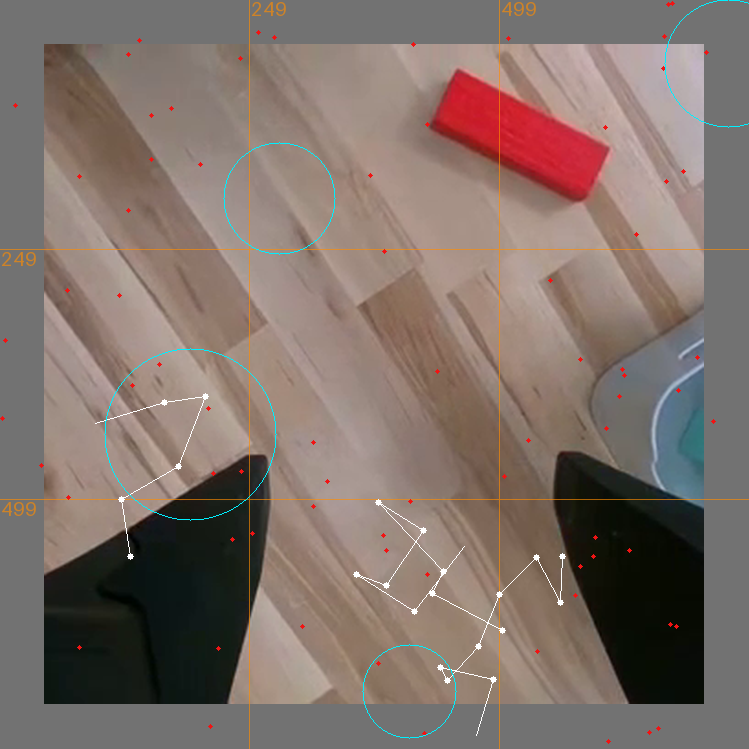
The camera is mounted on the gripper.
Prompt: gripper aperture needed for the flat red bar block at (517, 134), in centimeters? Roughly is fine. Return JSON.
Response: {"value_cm": 3}

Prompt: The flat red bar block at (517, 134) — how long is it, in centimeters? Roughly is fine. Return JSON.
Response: {"value_cm": 9}

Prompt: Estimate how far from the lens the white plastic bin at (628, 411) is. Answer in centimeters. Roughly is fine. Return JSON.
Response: {"value_cm": 28}

